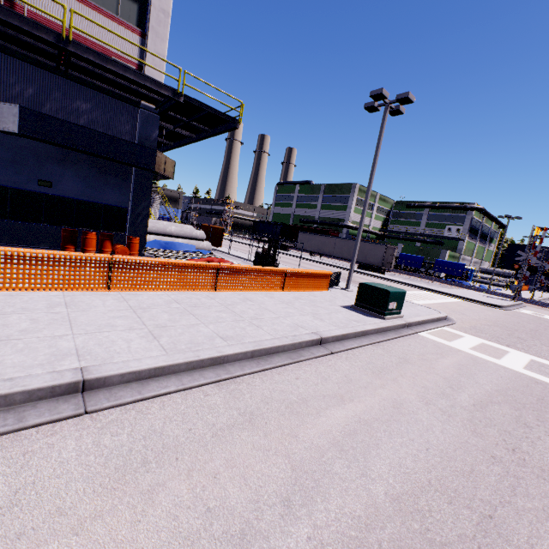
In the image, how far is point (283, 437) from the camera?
367cm

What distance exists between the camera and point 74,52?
9.78 m

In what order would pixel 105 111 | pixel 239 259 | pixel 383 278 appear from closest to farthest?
1. pixel 105 111
2. pixel 239 259
3. pixel 383 278

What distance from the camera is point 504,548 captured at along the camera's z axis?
8.88ft

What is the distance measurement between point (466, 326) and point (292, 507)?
525 inches

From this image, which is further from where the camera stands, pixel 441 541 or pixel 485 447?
pixel 485 447

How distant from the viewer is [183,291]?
902cm

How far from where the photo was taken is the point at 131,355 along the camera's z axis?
14.8ft

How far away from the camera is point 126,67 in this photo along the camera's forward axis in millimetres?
10797

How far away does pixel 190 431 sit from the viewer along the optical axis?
3475 mm

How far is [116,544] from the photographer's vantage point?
218cm

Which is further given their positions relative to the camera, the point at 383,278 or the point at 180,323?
the point at 383,278

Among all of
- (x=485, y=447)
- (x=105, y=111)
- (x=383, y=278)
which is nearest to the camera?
(x=485, y=447)

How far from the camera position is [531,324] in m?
16.7

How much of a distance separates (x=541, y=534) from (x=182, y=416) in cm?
426

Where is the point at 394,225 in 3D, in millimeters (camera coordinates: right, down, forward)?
(27982, -11534, 64188)

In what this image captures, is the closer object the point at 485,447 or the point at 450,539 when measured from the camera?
the point at 450,539

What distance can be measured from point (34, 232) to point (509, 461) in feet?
56.9

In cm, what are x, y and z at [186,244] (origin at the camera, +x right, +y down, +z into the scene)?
(-608, -211, 1898)

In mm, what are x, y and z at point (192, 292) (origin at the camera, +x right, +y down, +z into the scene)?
(-2705, 609, 9062)

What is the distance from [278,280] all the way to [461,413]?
7.74 meters

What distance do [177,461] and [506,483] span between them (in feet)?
13.6

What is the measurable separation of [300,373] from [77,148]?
43.2 ft
